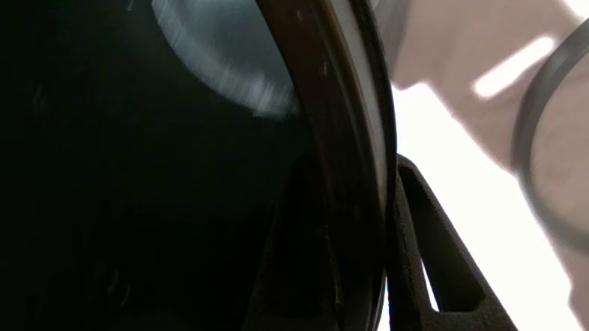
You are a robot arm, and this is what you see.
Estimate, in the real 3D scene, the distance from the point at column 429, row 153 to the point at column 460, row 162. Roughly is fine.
~3 cm
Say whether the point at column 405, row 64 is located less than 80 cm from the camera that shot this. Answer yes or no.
yes
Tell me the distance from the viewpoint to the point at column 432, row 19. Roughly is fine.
~38 cm
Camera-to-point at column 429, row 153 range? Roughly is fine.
~44 cm
